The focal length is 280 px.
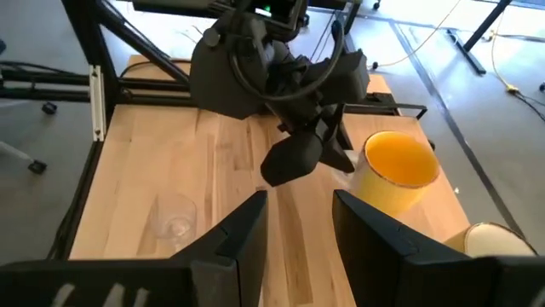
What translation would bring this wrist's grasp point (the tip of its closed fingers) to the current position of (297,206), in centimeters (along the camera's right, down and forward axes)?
(3.2, 9.2, 47.0)

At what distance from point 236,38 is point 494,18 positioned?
3631 millimetres

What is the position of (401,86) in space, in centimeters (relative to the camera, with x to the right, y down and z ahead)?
(109.4, -59.5, 242.5)

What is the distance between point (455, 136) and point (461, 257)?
2.515m

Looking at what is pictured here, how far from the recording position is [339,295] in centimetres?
49.0

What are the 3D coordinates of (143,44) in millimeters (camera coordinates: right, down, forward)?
(-263, -214, 537)

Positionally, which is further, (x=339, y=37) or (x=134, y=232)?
(x=134, y=232)

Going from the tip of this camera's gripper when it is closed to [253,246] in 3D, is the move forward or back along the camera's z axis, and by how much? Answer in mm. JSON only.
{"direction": "back", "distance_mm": 36}

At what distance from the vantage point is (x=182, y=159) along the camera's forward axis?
1.948 feet

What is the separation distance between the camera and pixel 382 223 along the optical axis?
77 millimetres

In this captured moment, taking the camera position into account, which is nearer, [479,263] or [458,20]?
[479,263]

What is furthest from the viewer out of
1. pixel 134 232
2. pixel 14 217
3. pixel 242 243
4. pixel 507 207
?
pixel 507 207

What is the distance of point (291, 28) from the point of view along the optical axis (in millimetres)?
236

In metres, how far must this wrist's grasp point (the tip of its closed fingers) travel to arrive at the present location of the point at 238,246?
0.050

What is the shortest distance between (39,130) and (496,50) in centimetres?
429.9

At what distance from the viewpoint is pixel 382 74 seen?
98.48 inches

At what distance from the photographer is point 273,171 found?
278 mm

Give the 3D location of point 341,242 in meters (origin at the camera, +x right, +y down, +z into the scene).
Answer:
(0.022, 0.030, 0.095)

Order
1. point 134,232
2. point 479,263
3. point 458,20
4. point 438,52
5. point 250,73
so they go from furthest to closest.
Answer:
point 458,20, point 438,52, point 134,232, point 250,73, point 479,263

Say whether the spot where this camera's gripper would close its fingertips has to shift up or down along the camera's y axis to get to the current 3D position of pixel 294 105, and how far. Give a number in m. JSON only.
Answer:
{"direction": "up", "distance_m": 0.061}

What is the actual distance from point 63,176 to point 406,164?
1.610 metres

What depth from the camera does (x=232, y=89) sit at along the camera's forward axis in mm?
228

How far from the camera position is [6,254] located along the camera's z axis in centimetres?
113.7

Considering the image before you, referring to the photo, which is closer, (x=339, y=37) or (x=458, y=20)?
(x=339, y=37)

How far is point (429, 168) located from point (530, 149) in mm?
2670

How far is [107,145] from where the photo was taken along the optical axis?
579 millimetres

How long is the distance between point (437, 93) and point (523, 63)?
5.000ft
